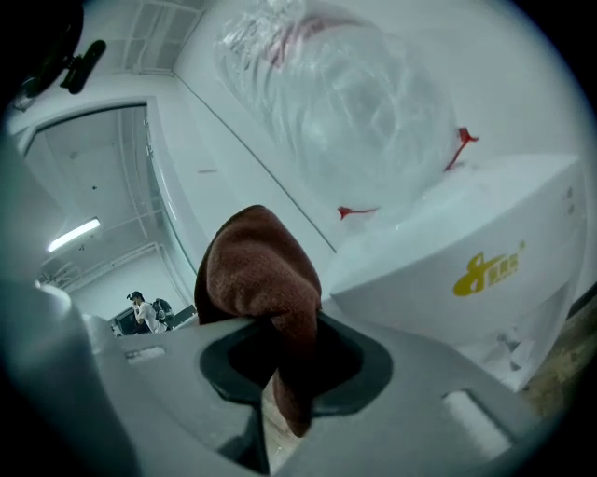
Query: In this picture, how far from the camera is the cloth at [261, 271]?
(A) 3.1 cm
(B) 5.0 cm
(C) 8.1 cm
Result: C
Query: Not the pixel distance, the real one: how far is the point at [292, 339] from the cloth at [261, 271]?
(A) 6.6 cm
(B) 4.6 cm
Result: B
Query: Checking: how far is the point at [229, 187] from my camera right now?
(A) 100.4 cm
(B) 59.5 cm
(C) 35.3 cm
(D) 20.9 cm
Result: B
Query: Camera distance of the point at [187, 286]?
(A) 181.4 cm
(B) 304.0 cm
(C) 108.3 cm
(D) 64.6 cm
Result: B
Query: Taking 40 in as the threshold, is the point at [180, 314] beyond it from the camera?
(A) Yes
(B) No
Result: A
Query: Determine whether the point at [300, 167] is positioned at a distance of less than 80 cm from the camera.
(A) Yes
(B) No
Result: A
